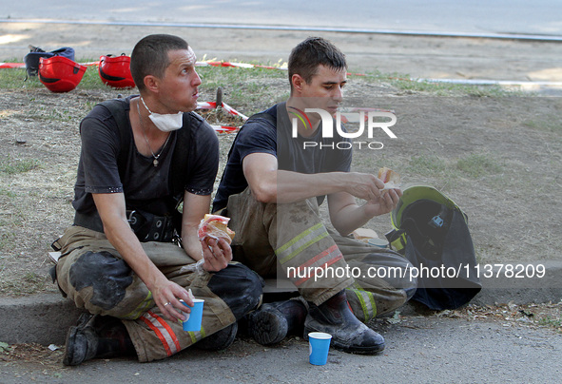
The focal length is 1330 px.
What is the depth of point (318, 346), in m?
5.477
